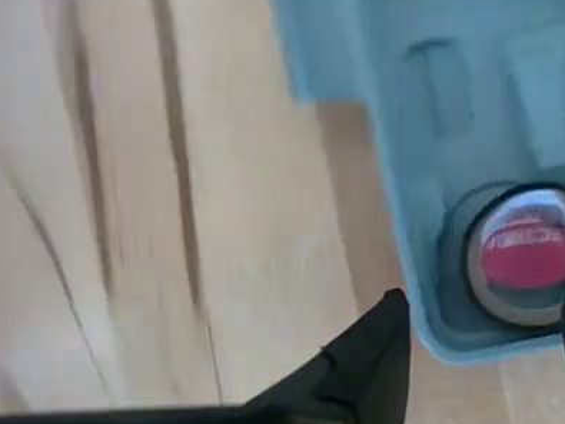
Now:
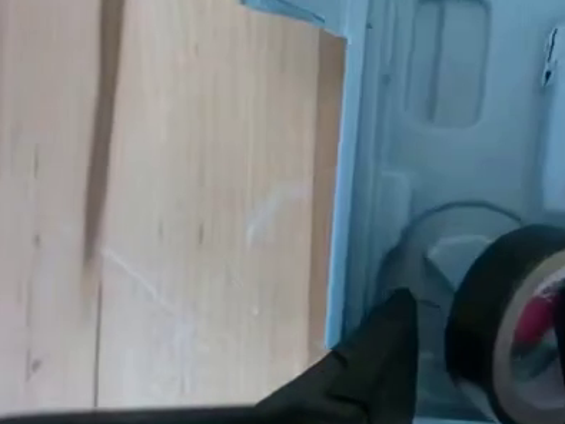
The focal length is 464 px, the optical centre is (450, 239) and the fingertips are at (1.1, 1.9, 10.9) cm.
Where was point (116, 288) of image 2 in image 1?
[220, 326]
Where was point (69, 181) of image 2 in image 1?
[173, 259]
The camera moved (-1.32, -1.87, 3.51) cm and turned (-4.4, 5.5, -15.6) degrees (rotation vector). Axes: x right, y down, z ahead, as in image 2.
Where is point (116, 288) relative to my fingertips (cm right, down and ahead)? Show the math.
Match in image 1: (220, 326)
Lens distortion: small
With the camera's turn undone = (220, 326) rotated by (4.4, -5.5, 15.6) degrees = (153, 220)
Disparity in y = 220 − 288 = -68 px
Pixels from centre = 220 − 239 = -19 px
Depth = (focal length × move down − pixels from centre × move ahead) / disparity = (464 × (-1.87) − (-19) × 3.51) / (-68) = (-867.68 − (-66.69)) / (-68) = -800.99 / (-68) = 11.8 cm
Right of the camera = (x − centre x) × depth / focal length = (116 − 450) × 11.8 / 464 = -8.5 cm
Down from the camera = (y − centre y) × depth / focal length = (288 − 239) × 11.8 / 464 = 1.2 cm
Offset = (right, down, depth) − fingertips = (-8.5, 1.2, 11.8) − (1.1, 1.9, 10.9) = (-9.6, -0.7, 0.9) cm
Between the fingers? no
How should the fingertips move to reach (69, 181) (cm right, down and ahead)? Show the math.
Match in image 1: (173, 259)
Lens distortion: small
With the camera's turn undone = (173, 259) rotated by (4.4, -5.5, 15.6) degrees = (118, 137)
Disparity in x = 118 − 69 = 49 px
Pixels from centre = 118 − 450 = -332 px
Depth = (focal length × move right − pixels from centre × move ahead) / disparity = (464 × (-1.32) − (-332) × 3.51) / 49 = (-612.48 − (-1165.32)) / 49 = 552.84 / 49 = 11.3 cm
Right of the camera = (x − centre x) × depth / focal length = (69 − 450) × 11.3 / 464 = -9.3 cm
Down from the camera = (y − centre y) × depth / focal length = (181 − 239) × 11.3 / 464 = -1.4 cm
Offset = (right, down, depth) − fingertips = (-9.3, -1.4, 11.3) − (1.1, 1.9, 10.9) = (-10.4, -3.3, 0.4) cm
Between the fingers? no
